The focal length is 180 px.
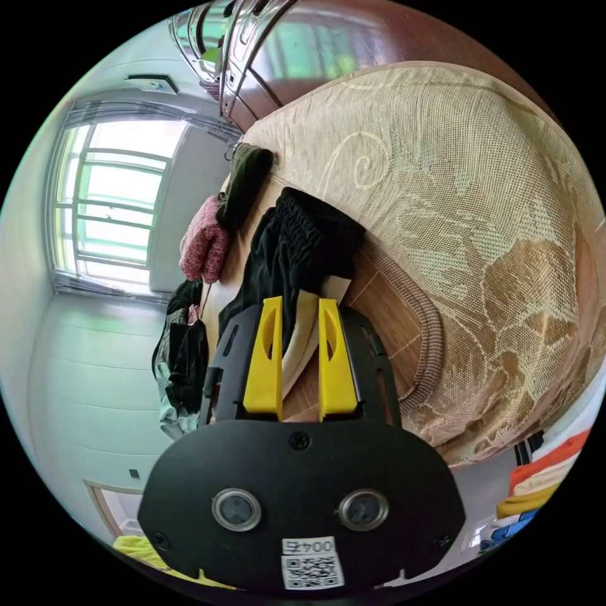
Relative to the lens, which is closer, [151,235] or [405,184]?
[405,184]

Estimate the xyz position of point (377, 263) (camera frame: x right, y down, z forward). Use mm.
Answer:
(81, -49, 180)

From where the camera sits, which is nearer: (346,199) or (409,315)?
(409,315)

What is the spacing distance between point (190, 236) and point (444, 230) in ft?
2.824

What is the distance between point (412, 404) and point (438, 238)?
157 mm

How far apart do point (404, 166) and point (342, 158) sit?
12.3 centimetres

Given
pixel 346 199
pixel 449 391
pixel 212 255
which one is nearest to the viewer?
pixel 449 391

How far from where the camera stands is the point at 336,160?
229 mm

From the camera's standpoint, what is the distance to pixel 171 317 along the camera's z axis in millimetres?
1126

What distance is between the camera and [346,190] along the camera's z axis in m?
0.220

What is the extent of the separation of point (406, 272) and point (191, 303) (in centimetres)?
141.7

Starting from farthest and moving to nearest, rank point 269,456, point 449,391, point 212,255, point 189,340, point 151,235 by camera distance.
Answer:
point 151,235 → point 189,340 → point 212,255 → point 449,391 → point 269,456

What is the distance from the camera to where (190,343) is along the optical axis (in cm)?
91.8

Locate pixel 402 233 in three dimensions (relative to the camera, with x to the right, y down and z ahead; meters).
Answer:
(0.100, -0.077, 0.155)

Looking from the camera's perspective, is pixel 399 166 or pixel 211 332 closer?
pixel 399 166

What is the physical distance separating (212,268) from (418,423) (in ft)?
2.826

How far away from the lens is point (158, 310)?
279.0 centimetres

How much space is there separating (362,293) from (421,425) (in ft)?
0.510

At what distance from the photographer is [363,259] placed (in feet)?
0.640

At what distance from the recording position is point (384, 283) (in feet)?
0.569

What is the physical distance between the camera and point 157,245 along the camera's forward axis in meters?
2.102

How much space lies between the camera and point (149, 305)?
8.825ft

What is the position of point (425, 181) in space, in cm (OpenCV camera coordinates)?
(12.0, -12.5, 12.3)
